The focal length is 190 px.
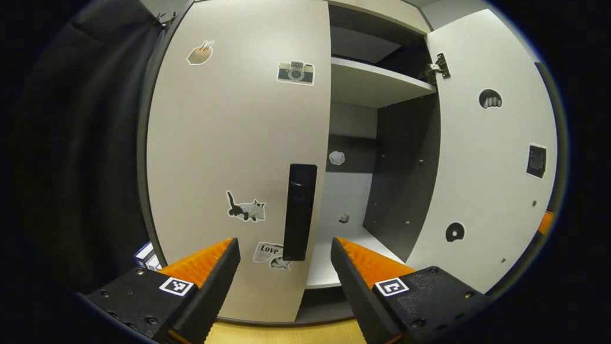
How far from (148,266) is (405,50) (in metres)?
0.905

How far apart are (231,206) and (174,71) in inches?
8.90

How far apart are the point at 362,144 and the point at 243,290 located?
511 mm

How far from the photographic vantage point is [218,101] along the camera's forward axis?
0.195 metres

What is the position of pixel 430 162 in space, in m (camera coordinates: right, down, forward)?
(0.250, -0.016, 0.316)

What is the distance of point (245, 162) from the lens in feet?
0.708

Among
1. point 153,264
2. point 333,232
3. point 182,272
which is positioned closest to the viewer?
point 182,272

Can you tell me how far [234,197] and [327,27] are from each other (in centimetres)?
30.9

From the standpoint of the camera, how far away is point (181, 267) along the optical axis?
82 millimetres

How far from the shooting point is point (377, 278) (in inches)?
3.33

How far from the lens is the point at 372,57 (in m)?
0.437

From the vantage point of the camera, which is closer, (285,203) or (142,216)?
(285,203)

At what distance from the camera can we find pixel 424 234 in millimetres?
309

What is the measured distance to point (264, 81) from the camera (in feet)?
0.659

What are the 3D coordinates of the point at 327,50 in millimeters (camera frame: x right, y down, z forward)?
(35, -187, 206)

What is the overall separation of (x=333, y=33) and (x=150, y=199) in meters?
0.526

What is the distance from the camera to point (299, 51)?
0.200 metres

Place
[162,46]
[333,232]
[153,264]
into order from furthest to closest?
1. [333,232]
2. [153,264]
3. [162,46]

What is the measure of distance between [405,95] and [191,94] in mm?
407

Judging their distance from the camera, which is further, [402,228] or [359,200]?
[359,200]

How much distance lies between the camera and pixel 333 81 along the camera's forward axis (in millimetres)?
319

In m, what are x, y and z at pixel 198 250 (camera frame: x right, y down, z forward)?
(-0.158, 0.140, 0.229)

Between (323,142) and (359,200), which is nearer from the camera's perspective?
(323,142)
